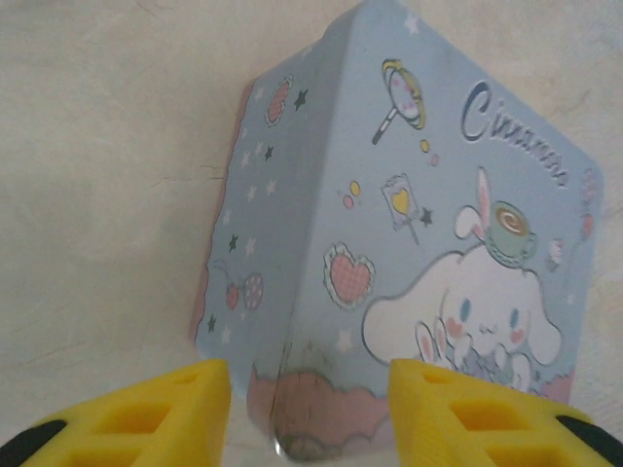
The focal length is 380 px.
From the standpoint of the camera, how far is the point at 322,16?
183 mm

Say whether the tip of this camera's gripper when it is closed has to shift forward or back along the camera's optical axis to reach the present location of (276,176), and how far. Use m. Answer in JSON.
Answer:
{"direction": "forward", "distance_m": 0.025}

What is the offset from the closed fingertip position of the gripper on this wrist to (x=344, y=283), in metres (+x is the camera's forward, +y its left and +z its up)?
(0.009, -0.009, 0.022)

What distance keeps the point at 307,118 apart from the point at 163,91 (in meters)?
0.068

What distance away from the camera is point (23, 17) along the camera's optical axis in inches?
4.71

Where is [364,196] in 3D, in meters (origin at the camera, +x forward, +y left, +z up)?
(0.103, -0.016, 0.010)

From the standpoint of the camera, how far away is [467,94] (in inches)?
4.95

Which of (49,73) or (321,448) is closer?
(321,448)

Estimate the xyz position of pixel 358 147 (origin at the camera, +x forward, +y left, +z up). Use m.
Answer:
(0.101, -0.014, 0.023)

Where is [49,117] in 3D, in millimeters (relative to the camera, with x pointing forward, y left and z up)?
(125, 85, 39)

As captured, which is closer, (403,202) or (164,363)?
(403,202)

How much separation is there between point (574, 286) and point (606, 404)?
35.8cm

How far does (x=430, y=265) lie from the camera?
121mm

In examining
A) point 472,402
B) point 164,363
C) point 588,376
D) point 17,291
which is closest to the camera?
point 472,402

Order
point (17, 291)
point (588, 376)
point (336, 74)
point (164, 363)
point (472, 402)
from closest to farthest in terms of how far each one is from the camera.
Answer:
point (472, 402)
point (336, 74)
point (17, 291)
point (164, 363)
point (588, 376)

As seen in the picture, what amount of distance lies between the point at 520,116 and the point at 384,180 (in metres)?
0.077

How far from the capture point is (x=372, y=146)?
10.4cm

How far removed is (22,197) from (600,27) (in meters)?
0.480

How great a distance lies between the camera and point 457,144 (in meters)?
0.124

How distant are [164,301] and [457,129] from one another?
12.3 cm

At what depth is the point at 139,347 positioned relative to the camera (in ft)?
0.473

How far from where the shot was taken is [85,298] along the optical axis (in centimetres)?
13.3

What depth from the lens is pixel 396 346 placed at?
0.115m

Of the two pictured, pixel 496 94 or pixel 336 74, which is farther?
pixel 496 94

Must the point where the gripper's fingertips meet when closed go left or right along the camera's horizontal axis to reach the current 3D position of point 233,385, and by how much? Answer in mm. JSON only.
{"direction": "left", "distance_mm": 22}

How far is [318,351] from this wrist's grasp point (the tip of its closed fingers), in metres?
0.008
